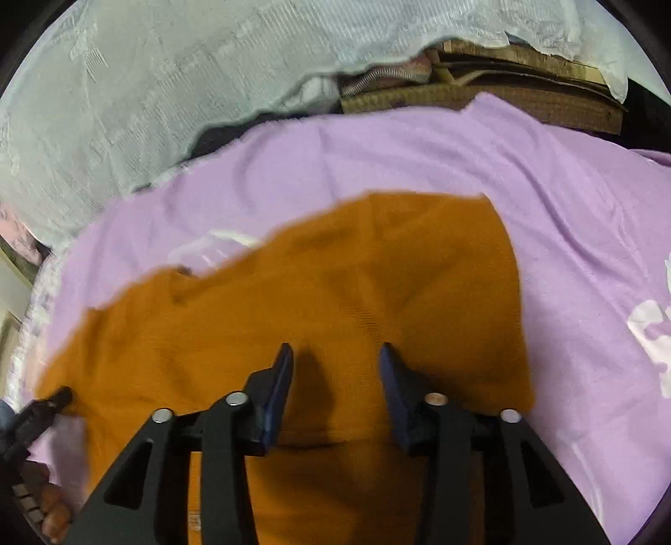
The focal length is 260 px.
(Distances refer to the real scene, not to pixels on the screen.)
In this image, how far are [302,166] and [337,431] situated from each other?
20.3 cm

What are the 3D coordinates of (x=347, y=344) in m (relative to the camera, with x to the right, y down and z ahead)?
(0.004, 0.027, 0.118)

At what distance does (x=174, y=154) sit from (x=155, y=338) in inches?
17.72

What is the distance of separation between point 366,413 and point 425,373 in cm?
3.0

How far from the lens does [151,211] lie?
0.904 feet

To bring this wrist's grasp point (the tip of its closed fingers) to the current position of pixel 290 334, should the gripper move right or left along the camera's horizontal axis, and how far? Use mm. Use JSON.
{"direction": "left", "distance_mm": 25}

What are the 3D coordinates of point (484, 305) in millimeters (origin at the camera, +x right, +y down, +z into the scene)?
(65, 9, 102)

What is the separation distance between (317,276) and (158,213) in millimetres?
270

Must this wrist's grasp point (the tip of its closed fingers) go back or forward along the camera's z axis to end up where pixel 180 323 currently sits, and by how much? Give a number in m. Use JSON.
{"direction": "forward", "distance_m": 0.023}

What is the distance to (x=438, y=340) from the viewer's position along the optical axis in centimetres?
10.4

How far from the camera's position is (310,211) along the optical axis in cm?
18.9

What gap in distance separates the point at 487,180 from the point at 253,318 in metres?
0.179

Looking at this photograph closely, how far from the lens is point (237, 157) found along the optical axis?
0.825ft

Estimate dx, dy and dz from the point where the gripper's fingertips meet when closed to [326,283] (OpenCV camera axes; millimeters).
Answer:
(-7, -37, 8)

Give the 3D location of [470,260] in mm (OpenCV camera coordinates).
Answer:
(65, -12, 115)

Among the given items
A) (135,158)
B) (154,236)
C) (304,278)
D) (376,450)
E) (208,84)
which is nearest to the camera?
(376,450)

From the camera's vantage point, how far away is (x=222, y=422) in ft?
0.205

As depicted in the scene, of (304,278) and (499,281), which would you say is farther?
(304,278)

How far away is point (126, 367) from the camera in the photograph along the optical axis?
5.92 inches

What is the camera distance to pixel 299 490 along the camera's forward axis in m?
0.086

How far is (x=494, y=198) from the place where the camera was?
14.5cm

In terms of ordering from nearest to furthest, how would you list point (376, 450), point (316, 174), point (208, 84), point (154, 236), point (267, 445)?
point (267, 445), point (376, 450), point (316, 174), point (154, 236), point (208, 84)

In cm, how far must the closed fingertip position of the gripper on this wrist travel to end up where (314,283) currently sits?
4.1

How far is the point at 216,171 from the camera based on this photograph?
26.5 centimetres

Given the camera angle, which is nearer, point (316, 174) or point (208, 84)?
point (316, 174)

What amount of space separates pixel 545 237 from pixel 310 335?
0.156m

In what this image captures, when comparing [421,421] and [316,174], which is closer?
[421,421]
